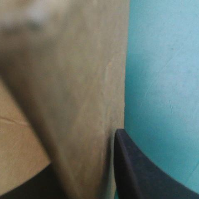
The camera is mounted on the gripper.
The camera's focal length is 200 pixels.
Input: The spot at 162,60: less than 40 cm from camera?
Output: yes
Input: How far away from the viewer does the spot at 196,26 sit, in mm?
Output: 206
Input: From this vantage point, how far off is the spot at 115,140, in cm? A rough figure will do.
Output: 11
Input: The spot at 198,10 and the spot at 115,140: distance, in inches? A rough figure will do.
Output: 7
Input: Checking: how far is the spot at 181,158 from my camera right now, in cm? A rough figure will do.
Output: 20
